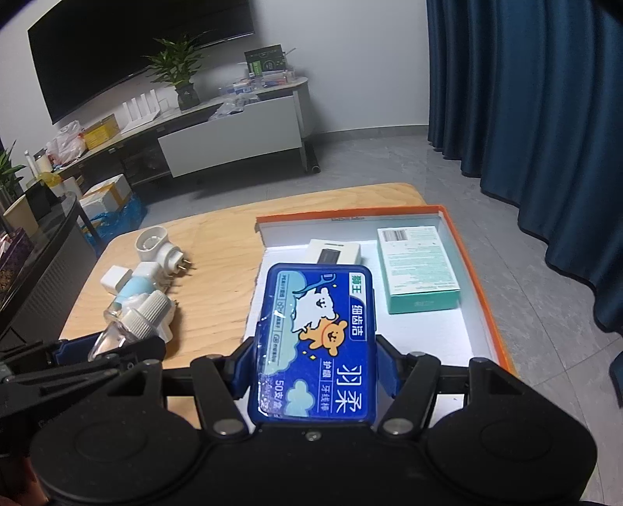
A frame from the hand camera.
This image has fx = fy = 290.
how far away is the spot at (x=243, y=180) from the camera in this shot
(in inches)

54.2 in

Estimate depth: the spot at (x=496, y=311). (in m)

0.672 m

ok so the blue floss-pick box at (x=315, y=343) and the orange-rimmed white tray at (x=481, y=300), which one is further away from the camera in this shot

the orange-rimmed white tray

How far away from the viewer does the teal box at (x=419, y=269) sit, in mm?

269 mm

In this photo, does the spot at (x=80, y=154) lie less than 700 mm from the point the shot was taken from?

no

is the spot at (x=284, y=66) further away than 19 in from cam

yes

